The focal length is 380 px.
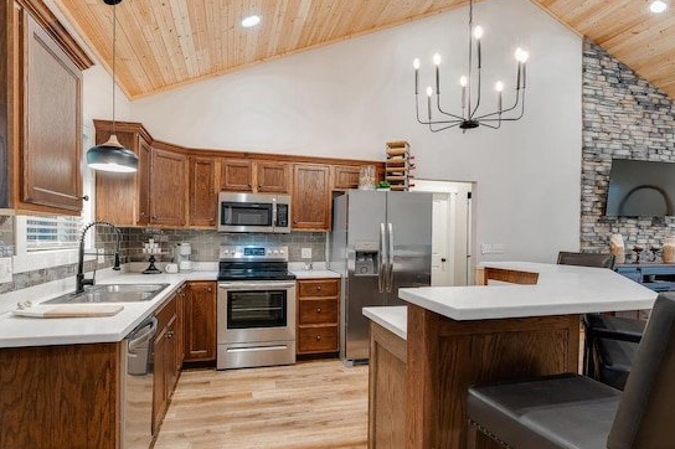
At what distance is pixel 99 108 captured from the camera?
3.35 meters

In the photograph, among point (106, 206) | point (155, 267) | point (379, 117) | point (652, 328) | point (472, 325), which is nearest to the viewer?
point (652, 328)

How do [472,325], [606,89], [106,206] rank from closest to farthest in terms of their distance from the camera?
[472,325] < [106,206] < [606,89]

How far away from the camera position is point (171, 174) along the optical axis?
12.7 feet

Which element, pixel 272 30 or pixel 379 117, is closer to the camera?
pixel 272 30

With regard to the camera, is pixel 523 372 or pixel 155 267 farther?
pixel 155 267

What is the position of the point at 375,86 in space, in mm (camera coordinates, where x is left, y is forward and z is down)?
(-470, 4814, -1715)

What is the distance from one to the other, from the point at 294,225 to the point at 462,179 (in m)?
2.37

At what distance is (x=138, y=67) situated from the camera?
3.54 m

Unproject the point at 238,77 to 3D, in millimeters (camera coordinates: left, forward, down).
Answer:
(1132, 4412, -1678)

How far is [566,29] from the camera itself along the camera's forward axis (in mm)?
5579

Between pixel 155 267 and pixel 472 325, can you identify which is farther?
pixel 155 267

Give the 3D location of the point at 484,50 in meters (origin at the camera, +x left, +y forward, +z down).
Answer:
(-1.96, 5.20, -2.32)

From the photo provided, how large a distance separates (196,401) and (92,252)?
4.99 feet

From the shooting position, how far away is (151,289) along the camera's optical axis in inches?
112

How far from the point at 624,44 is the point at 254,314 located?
6.11 m

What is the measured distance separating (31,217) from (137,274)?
150cm

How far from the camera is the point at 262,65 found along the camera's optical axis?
448 centimetres

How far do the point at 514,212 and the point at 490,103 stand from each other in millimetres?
1513

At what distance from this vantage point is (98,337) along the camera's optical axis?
4.82 feet

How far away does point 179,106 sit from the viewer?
4.24 m

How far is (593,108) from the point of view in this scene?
5626mm

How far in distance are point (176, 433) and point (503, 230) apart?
4514mm
